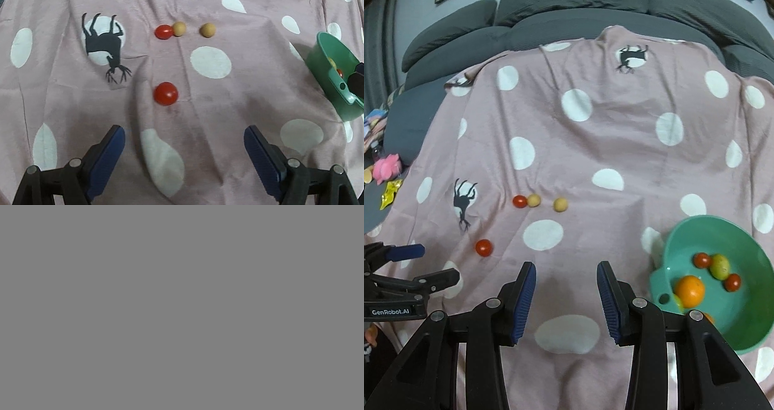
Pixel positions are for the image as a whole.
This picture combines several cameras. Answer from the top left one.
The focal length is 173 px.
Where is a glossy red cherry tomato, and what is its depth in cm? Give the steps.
Location: (166, 93)
Endpoints: (159, 83), (170, 104)
Apparent size = √((170 - 159)² + (104 - 83)²) = 24 px
Real size ≈ 2.9 cm
Depth = focal length · real size / apparent size = 173 · 2.9 / 24 = 20.9 cm
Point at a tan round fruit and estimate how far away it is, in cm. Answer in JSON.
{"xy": [178, 28], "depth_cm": 29.3}
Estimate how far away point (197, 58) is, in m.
0.278
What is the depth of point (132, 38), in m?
0.222
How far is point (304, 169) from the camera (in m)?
0.062
